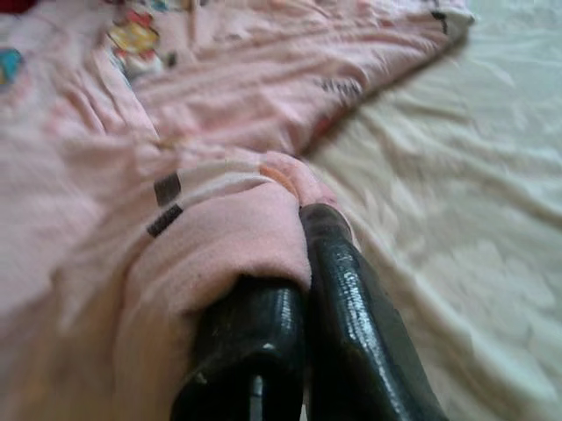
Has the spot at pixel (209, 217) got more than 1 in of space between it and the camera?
Yes.

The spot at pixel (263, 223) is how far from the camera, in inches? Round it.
3 in.

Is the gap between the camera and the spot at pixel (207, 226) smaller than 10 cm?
Yes.

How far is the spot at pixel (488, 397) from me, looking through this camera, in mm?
Somewhere near 206 mm.

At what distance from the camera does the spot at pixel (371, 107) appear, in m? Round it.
About 0.42 m from the camera.

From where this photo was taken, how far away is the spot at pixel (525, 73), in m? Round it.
Roughly 0.49 m from the viewpoint.

